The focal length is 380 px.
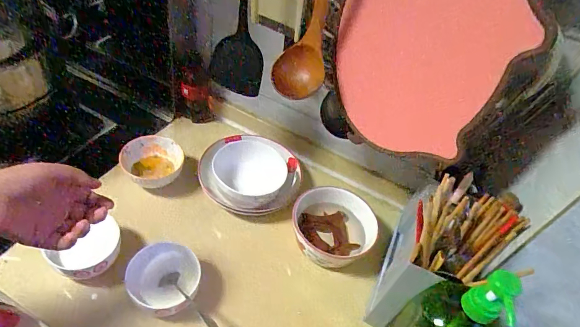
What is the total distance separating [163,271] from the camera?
1.829ft

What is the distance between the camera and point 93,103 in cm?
78.9

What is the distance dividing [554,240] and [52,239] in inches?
21.78

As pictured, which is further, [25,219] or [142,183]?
[142,183]

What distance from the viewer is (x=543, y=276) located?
45.6cm

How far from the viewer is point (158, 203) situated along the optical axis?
677mm

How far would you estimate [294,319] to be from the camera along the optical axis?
581 millimetres

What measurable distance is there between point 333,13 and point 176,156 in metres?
0.389

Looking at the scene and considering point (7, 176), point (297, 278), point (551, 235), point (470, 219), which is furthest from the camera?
point (297, 278)

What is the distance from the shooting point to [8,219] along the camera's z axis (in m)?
0.379

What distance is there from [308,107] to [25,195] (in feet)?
1.600

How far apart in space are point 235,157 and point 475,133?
40.3 cm

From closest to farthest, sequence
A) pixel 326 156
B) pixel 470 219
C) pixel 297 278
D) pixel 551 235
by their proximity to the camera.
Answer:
pixel 551 235
pixel 470 219
pixel 297 278
pixel 326 156

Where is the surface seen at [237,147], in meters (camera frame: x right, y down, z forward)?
(-0.099, -0.029, 0.707)

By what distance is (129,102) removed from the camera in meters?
0.812

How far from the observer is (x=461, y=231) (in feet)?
1.551

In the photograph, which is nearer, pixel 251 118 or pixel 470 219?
pixel 470 219

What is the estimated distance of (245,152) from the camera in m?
0.707

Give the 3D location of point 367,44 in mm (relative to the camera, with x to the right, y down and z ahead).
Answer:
(113, -173, 561)

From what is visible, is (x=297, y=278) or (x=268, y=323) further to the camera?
(x=297, y=278)

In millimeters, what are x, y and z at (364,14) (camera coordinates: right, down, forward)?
(98, -196, 506)

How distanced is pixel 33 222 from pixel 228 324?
0.310 metres

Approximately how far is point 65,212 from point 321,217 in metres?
0.427
